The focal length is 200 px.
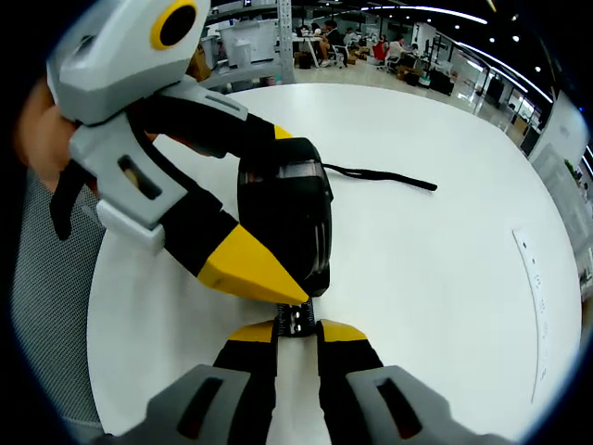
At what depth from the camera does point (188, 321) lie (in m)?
0.126

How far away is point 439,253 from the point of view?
14.7 centimetres

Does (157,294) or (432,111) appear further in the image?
(432,111)

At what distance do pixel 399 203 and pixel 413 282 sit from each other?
82mm

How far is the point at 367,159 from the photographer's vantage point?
0.214 m

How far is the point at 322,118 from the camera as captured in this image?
0.274 meters

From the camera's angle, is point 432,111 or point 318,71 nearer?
point 432,111

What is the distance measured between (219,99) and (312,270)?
0.415 ft

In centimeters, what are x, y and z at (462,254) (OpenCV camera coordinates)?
(16.6, 2.6, 14.4)

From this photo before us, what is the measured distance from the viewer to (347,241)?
0.159 meters

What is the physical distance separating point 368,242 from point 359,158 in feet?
0.366

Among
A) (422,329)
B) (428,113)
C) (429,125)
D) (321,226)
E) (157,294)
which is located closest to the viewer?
(321,226)

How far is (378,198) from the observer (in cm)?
18.2

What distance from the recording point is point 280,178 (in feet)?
0.280

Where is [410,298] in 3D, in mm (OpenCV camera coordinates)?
(89, 55, 129)

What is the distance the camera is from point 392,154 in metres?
0.221

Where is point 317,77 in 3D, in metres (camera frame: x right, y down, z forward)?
(0.326, -2.448, 2.470)

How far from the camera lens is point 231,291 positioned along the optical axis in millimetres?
80

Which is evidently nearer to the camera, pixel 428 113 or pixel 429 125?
pixel 429 125

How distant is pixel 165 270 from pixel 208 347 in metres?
0.082

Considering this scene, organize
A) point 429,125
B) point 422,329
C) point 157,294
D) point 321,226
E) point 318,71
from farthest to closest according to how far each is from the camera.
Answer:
point 318,71 → point 429,125 → point 157,294 → point 422,329 → point 321,226

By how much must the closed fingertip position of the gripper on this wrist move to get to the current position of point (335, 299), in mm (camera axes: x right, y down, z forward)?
(24, -10, 8)

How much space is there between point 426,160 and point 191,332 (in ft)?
1.080

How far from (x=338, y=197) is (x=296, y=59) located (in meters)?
4.390

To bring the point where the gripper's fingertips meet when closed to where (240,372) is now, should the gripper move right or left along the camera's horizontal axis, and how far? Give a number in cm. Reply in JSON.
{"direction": "left", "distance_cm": 2.5}

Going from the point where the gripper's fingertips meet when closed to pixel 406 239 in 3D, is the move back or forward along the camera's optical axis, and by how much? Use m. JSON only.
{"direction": "forward", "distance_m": 0.031}

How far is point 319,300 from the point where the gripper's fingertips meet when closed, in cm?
1.8
